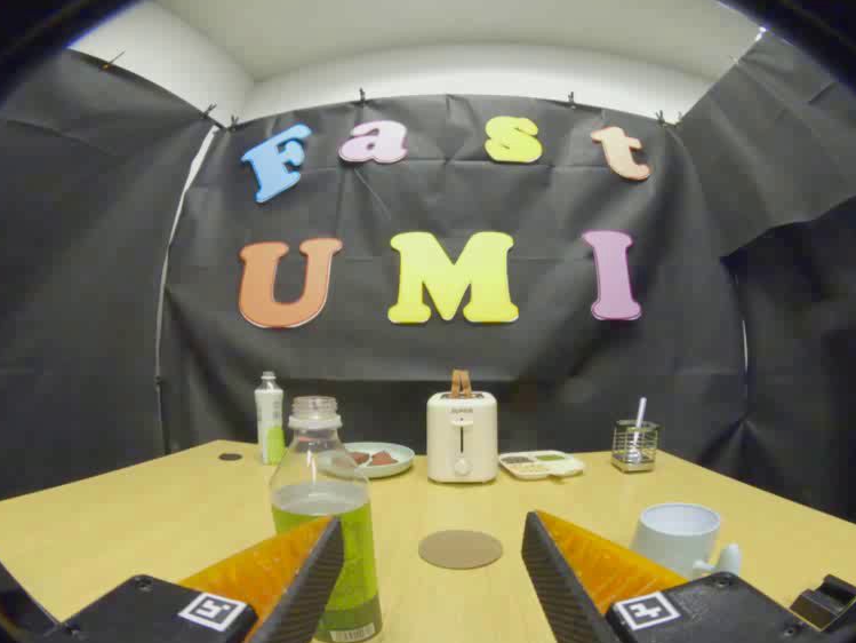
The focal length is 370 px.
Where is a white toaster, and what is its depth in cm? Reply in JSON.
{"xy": [460, 415], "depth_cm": 60.6}
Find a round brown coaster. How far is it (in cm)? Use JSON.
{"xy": [455, 550], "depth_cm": 35.4}
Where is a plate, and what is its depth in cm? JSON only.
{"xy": [368, 447], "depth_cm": 79.3}
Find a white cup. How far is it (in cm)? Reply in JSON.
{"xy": [673, 536], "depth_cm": 20.6}
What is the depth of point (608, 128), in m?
0.910
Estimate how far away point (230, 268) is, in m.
0.918
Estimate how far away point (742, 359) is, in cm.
83.3
